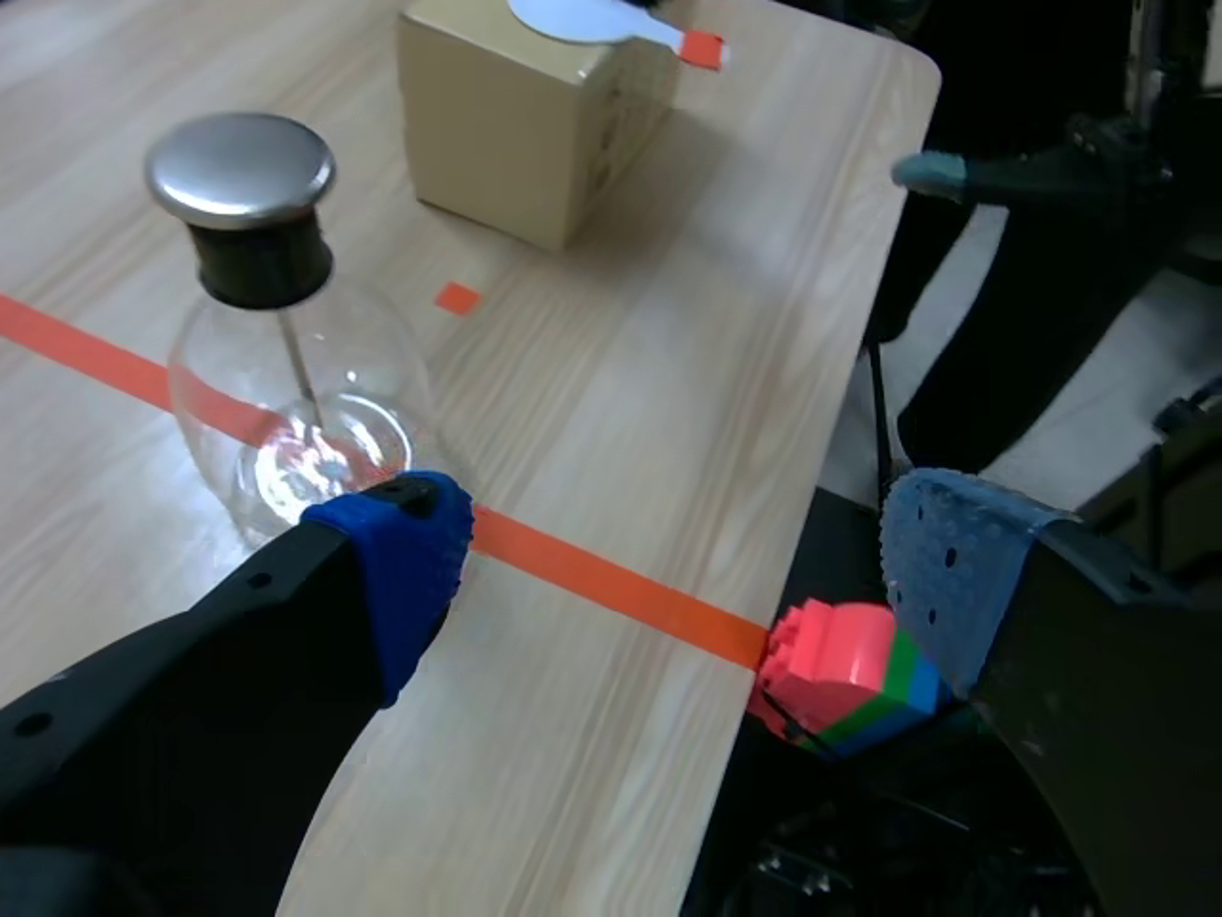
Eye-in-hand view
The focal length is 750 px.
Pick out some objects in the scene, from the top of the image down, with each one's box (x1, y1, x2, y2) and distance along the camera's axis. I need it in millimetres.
1. cardboard box: [397, 0, 680, 248]; 370 mm
2. glass bottle: [145, 113, 453, 546]; 255 mm

